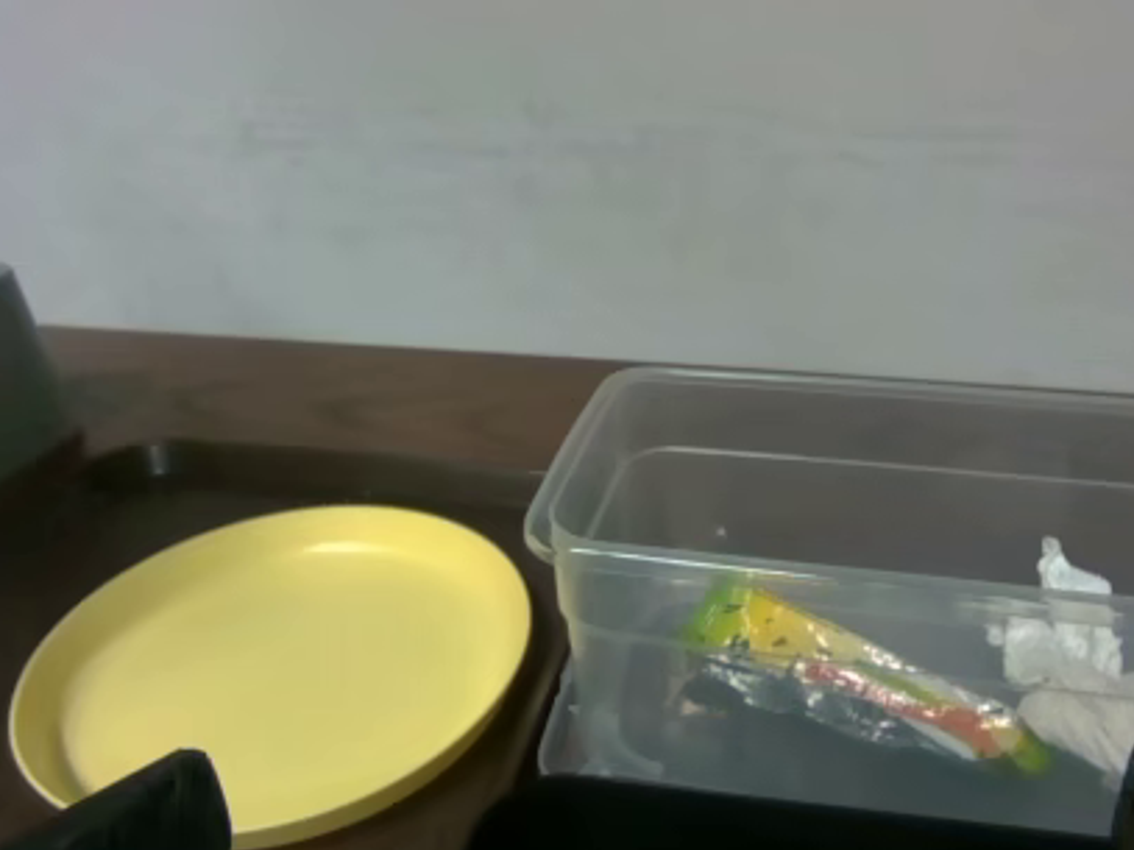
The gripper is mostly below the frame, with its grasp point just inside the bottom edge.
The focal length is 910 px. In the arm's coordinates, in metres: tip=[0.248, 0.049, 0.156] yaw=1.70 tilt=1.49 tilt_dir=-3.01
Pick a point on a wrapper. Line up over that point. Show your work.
Wrapper: at (787, 656)
Where the gripper would land: below the picture
Offset right in the picture ≈ 0.036 m
Offset up in the picture ≈ 0.153 m
Picture right, in the arm's axes = (cos(yaw), sin(yaw)) = (cos(1.70), sin(1.70)) = (-0.129, 0.992)
Picture up, in the arm's axes = (-sin(yaw), cos(yaw)) = (-0.992, -0.129)
Move = offset right × picture right + offset up × picture up = 0.036 × (-0.129, 0.992) + 0.153 × (-0.992, -0.129) = (-0.156, 0.016) m
Target = tip + move = (0.248, 0.049) + (-0.156, 0.016) = (0.092, 0.065) m
Distance to move = √((-0.156)² + 0.016²) = 0.157 m
Lined up before the move (within 0.02 m)? 0.157 ≥ 0.02, so no
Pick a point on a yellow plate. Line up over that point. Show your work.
Yellow plate: at (305, 645)
Where the gripper would land: below the picture
Offset right in the picture ≈ -0.148 m
Offset up in the picture ≈ 0.222 m
Picture right, in the arm's axes = (cos(yaw), sin(yaw)) = (cos(1.70), sin(1.70)) = (-0.129, 0.992)
Picture up, in the arm's axes = (-sin(yaw), cos(yaw)) = (-0.992, -0.129)
Move = offset right × picture right + offset up × picture up = -0.148 × (-0.129, 0.992) + 0.222 × (-0.992, -0.129) = (-0.201, -0.175) m
Target = tip + move = (0.248, 0.049) + (-0.201, -0.175) = (0.047, -0.126) m
Distance to move = √((-0.201)² + (-0.175)²) = 0.267 m
Lined up before the move (within 0.02 m)? 0.267 ≥ 0.02, so no
